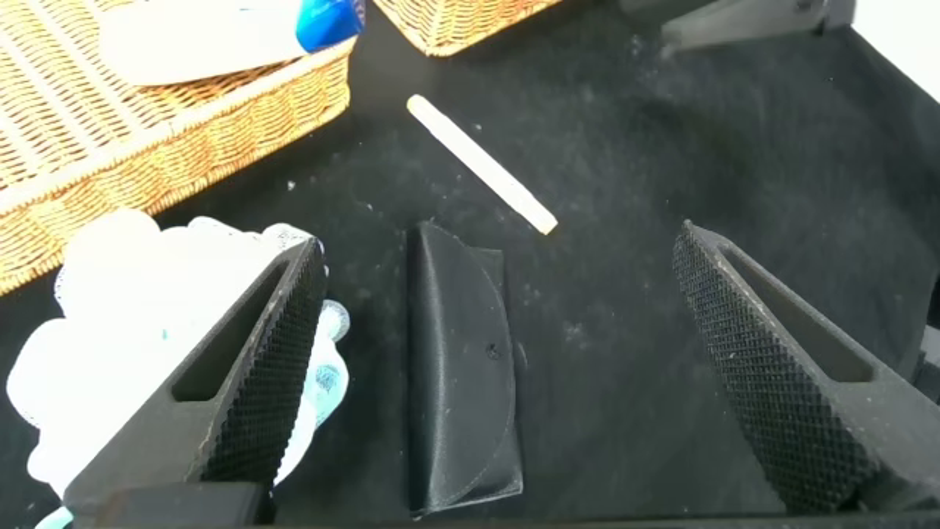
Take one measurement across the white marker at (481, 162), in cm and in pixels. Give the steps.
Real span ≈ 15.7 cm
Endpoints: (410, 97), (553, 229)
Span in the image = √((553 − 410)² + (229 − 97)²) = 195 px
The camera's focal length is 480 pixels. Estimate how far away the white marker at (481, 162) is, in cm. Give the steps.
Depth = focal length × real span / span in the image = 480 × 15.7 / 195 = 38.6 cm
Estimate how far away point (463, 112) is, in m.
0.401
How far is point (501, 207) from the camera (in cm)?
37.2
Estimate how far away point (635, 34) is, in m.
0.497
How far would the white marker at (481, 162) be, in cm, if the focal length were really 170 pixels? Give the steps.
Depth = focal length × real span / span in the image = 170 × 15.7 / 195 = 13.7 cm
